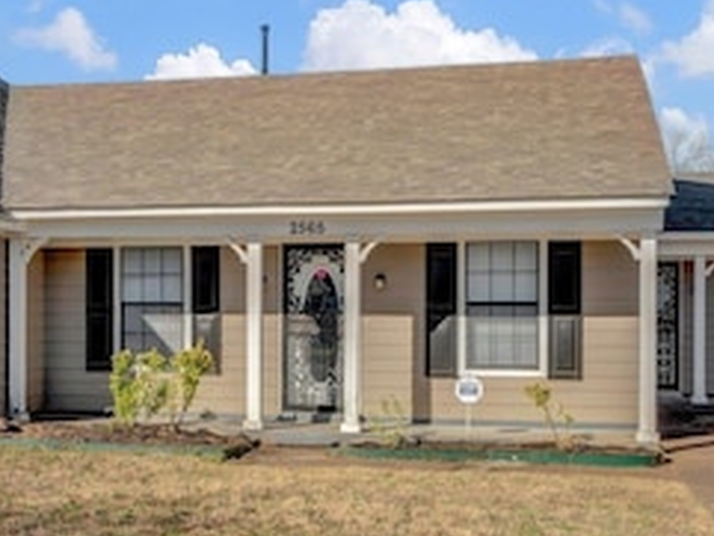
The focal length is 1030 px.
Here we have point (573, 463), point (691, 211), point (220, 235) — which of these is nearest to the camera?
point (573, 463)

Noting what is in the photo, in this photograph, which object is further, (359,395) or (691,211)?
(691,211)

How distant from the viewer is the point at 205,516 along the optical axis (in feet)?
25.5

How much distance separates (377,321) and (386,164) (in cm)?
200

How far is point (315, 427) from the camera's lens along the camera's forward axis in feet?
41.1

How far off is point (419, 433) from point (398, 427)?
0.37 m

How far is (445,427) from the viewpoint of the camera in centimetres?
1264

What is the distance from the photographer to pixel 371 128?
14.1 meters

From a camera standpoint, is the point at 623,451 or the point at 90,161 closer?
the point at 623,451

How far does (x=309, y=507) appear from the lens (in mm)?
8198

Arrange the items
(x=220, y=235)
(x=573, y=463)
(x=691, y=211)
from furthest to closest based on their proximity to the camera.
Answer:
1. (x=691, y=211)
2. (x=220, y=235)
3. (x=573, y=463)

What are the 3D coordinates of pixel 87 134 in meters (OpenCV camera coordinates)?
(-3.92, -1.93, 14.73)

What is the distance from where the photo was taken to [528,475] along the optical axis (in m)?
10.0

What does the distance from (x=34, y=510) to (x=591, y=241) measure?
7.63 metres

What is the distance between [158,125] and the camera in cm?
1488

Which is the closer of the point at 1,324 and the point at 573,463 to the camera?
the point at 573,463

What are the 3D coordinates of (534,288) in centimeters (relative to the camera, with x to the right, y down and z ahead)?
(219, 26, 1291)

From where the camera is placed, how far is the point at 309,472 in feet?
32.5

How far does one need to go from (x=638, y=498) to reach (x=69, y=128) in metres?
9.87

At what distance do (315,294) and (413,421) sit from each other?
206 centimetres

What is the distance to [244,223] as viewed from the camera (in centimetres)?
1255

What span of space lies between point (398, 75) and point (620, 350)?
5.43 metres

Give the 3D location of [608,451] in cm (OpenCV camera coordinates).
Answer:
(258, 190, 1074)
